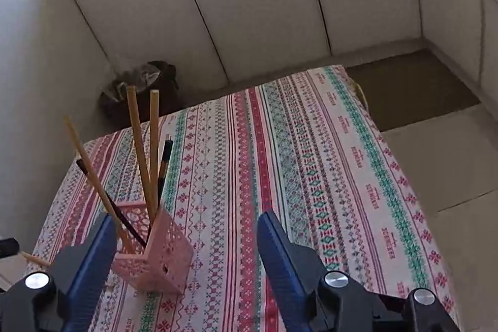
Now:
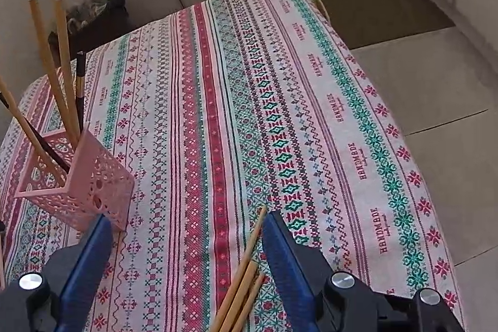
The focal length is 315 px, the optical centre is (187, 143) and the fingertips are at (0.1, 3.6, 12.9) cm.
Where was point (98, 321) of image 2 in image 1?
out of view
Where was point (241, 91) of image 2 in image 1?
[292, 178]
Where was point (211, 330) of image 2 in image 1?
out of view
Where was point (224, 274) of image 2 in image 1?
out of view
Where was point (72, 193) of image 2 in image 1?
[148, 260]
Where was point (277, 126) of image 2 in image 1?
[322, 211]
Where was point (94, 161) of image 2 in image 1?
[166, 232]
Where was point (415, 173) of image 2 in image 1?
[435, 252]
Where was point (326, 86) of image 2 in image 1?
[365, 177]
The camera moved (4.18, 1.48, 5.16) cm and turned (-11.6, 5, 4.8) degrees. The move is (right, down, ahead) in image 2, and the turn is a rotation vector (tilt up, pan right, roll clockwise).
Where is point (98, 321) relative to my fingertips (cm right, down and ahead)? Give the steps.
Same point in image 1: out of view, so can't triangulate
Depth by eye ≈ 26.4 cm
Right of the camera ≈ -8.7 cm
Down from the camera ≈ 17.4 cm
From the fingertips = (right, down, depth) - fingertips = (-8.7, 17.4, 26.4) - (0.1, 3.6, 12.9) = (-8.8, 13.8, 13.5) cm
Would closing now pinch that exact spot? no
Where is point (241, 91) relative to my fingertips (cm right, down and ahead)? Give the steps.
Same point in image 1: (292, 178)
Lens distortion: too large to triangulate
Depth by eye ≈ 37.1 cm
Right of the camera ≈ 6.5 cm
Down from the camera ≈ -6.2 cm
From the fingertips = (right, down, depth) - fingertips = (6.5, -6.2, 37.1) - (0.1, 3.6, 12.9) = (6.4, -9.8, 24.2) cm
Would closing now pinch that exact spot? no
